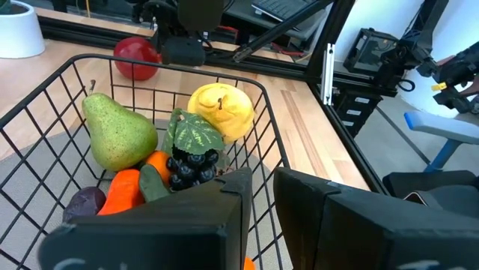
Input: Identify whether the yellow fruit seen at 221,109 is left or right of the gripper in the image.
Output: Left
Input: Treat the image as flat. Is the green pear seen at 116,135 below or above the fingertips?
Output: Above
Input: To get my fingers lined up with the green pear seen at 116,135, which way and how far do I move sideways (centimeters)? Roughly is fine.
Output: Left 14 cm
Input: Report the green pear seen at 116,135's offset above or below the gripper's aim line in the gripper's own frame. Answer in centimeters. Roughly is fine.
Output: Down 3 cm
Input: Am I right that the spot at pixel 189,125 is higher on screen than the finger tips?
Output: Yes
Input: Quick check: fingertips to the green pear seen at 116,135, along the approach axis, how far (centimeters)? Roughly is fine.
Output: About 14 cm
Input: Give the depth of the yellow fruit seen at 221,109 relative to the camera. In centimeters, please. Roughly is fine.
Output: About 26 cm
